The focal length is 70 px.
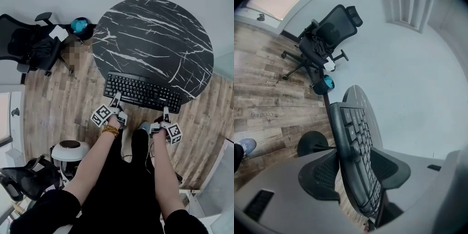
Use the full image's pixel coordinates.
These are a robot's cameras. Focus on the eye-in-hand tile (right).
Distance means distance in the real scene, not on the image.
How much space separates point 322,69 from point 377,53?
948 millimetres

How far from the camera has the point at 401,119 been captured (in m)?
0.692

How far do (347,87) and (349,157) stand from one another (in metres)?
0.975

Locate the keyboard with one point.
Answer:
[354, 137]

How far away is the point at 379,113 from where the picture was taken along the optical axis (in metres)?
0.789

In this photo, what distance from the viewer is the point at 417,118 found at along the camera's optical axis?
60.9 cm

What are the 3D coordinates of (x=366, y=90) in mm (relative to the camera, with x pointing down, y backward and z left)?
(-343, -835, -194)

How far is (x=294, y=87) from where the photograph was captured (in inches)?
26.57

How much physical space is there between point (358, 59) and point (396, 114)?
94.7 centimetres

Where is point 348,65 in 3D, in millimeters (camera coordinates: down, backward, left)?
(-794, -906, 38)

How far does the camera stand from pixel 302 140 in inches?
24.77

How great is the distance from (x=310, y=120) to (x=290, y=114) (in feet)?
0.815

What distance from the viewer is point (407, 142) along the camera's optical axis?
26.40 inches

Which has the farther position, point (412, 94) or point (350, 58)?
point (350, 58)

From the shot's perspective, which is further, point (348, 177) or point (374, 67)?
point (374, 67)

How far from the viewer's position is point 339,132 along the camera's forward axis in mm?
94

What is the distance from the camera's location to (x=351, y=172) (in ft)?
0.255

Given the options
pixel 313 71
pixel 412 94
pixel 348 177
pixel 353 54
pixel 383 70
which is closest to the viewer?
pixel 348 177
